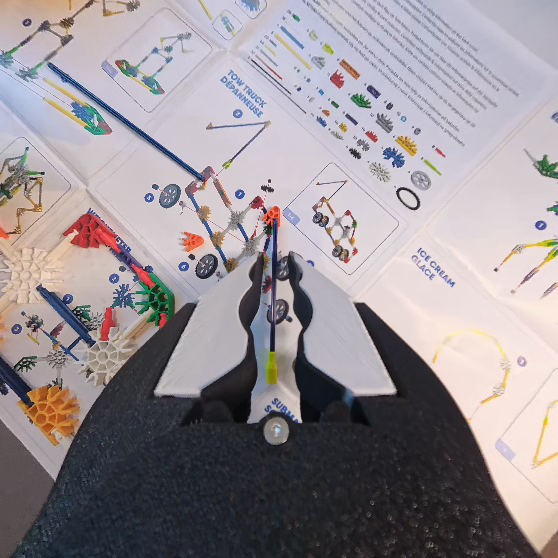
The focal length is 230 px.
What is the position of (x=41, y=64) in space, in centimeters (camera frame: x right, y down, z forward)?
(-17.6, -15.8, 17.3)

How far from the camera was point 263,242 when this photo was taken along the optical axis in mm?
165

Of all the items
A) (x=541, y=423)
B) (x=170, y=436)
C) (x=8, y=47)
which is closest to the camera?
(x=170, y=436)

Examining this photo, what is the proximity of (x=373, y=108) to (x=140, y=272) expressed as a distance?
7.99 inches

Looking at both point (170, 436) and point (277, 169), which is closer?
point (170, 436)

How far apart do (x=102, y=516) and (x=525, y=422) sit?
0.226 m

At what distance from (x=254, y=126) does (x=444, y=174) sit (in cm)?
14.0

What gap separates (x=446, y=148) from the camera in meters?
0.168

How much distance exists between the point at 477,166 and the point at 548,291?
9.7cm

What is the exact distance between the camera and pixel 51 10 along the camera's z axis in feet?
0.577

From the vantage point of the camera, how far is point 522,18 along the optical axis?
0.568ft

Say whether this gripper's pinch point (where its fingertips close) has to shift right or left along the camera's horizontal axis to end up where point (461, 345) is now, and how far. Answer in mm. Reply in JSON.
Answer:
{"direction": "right", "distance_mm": 122}

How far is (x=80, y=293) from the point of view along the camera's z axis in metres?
0.162

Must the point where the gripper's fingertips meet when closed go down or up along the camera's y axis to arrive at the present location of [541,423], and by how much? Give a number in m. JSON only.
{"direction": "down", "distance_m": 0.108}

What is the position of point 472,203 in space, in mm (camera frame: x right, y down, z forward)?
(136, -53, 164)

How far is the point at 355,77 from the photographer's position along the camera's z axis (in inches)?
6.80

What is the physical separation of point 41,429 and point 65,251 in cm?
11.6

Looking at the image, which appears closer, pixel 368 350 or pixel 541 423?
pixel 368 350

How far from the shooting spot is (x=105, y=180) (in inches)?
6.61

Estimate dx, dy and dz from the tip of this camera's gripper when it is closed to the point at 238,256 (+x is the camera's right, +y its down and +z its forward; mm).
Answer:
(-28, -1, 12)

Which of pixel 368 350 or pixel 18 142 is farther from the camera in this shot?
pixel 18 142

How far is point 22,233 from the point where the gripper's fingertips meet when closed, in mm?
182

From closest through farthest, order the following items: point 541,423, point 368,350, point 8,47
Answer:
1. point 368,350
2. point 541,423
3. point 8,47

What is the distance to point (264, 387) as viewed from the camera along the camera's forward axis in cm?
15.7

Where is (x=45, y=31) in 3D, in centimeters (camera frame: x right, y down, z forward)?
(-17.4, -18.5, 17.5)

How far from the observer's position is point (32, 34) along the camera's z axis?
0.573 feet

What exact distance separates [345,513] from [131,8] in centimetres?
30.4
